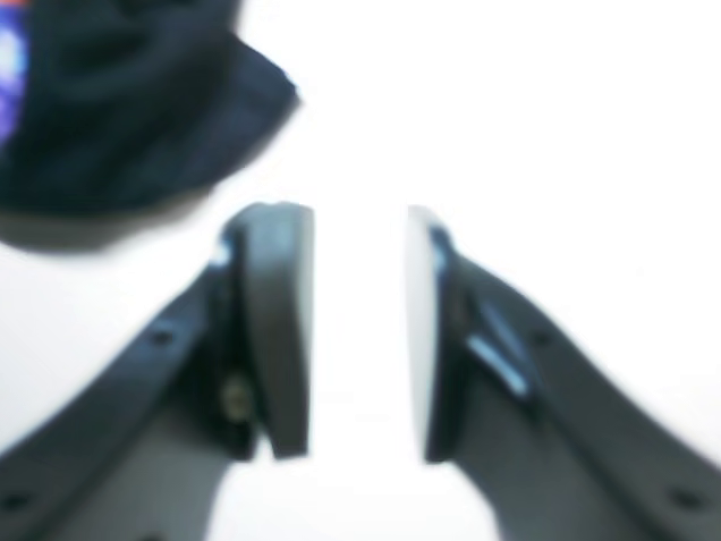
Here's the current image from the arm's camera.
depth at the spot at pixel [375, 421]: 234 mm.
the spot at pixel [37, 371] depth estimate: 248 mm.
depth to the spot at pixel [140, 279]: 262 mm.
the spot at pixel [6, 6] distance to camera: 281 mm.
